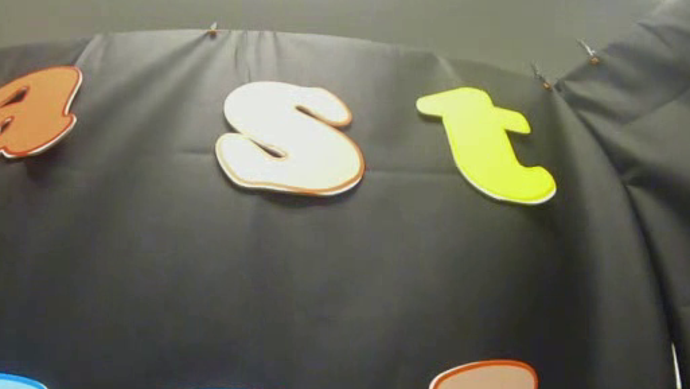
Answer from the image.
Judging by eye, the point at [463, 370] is 38.4cm from the camera.
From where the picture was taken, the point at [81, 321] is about 32.0cm away.
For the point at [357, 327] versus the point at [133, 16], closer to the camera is the point at [357, 327].
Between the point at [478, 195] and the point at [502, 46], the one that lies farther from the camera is the point at [502, 46].
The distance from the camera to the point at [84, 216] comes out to 39.3cm.
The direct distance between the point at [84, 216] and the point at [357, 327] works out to 31.3cm.
